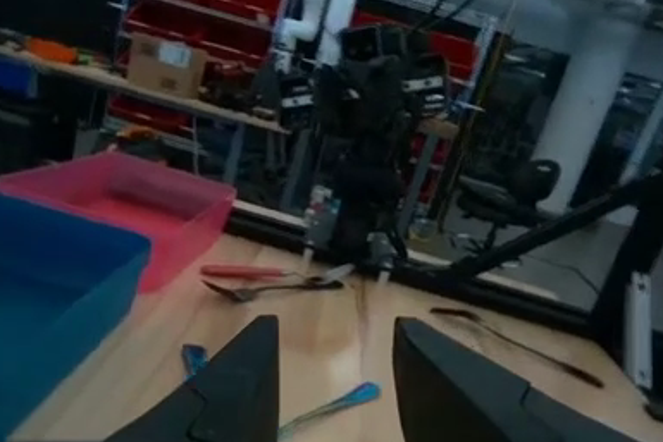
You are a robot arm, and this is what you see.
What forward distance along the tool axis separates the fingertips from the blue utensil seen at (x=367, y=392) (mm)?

around 307 millimetres

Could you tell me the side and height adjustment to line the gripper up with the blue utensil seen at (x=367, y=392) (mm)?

right 49 millimetres, then down 220 millimetres

